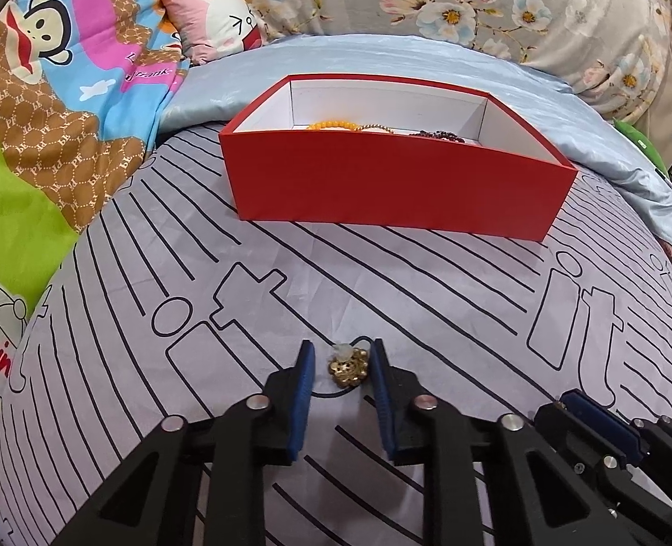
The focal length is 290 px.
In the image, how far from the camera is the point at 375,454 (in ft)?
0.32

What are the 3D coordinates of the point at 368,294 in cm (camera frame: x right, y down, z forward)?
(1.7, 1.1, 14.9)

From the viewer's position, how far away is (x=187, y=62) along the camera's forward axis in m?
0.52

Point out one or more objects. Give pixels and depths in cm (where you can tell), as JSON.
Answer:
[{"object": "small gold earring", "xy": [348, 368], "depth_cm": 12.0}, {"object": "bed sheet", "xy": [434, 306], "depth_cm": 14.3}, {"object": "dark bead string", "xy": [439, 136]}, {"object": "orange bead string", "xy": [334, 125]}, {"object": "red box", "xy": [388, 189], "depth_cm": 16.1}]

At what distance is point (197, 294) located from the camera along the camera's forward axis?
0.15 metres

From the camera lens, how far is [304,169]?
0.507 feet

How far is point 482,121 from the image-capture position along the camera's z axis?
0.27 m

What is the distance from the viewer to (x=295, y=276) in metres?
0.16

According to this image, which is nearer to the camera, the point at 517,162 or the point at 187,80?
the point at 517,162

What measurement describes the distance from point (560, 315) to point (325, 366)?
0.14 m

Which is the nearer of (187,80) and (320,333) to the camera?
(320,333)

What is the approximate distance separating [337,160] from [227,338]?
109mm

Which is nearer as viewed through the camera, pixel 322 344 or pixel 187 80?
pixel 322 344

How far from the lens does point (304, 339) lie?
132 millimetres

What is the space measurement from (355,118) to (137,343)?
0.30m

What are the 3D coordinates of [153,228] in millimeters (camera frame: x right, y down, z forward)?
(-138, -34, 185)

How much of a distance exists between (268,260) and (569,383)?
0.19m

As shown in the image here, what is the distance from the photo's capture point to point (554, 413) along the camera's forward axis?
0.09 m
